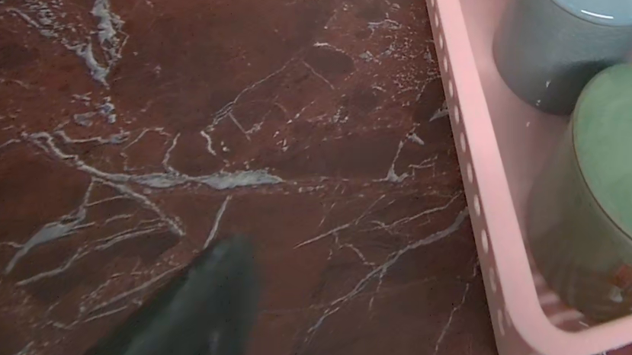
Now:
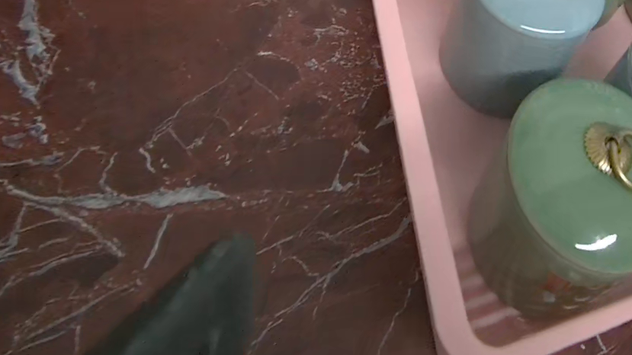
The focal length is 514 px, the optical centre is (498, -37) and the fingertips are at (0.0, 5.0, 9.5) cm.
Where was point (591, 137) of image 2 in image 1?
out of view
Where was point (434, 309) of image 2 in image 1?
[502, 296]
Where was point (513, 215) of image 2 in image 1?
[580, 205]
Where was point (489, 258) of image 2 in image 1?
[549, 256]
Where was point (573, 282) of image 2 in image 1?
out of view
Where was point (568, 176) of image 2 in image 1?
out of view
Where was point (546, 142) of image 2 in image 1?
[613, 127]
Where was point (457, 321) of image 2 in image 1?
[528, 306]
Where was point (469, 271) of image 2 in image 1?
[531, 266]
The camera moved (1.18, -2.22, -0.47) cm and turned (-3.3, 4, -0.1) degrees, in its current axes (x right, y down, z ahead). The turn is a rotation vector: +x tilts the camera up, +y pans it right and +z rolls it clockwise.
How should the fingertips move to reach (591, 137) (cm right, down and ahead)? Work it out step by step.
Same point in image 1: out of view, so can't triangulate
Depth by eye ≈ 21.8 cm
Right of the camera ≈ 4.0 cm
Down from the camera ≈ 6.9 cm
From the fingertips = (right, down, depth) - fingertips = (4.0, 6.9, 21.8) - (0.0, 5.0, 9.5) = (4.0, 1.9, 12.3) cm
Is that point where the fingertips would close? no
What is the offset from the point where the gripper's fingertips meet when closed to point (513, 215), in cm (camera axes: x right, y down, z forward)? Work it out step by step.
Same point in image 1: (580, 205)
Lens distortion: small
With the camera's turn undone = (580, 205) rotated by (3.3, -4, 0.1) degrees = (542, 168)
Disparity in y = 168 - 215 = -47 px
Pixels from centre = 168 - (-37) = 205 px
Depth = (focal length · move down - pixels from centre · move ahead) / disparity = (514 · (-2.22) - 205 · (-0.47)) / (-47) = (-1141.08 - (-96.35)) / (-47) = -1044.73 / (-47) = 22.2 cm
Right of the camera ≈ 0.7 cm
Down from the camera ≈ 10.2 cm
From the fingertips = (right, down, depth) - fingertips = (0.7, 10.2, 22.2) - (0.0, 5.0, 9.5) = (0.7, 5.2, 12.7) cm
Is that point where the fingertips would close? no
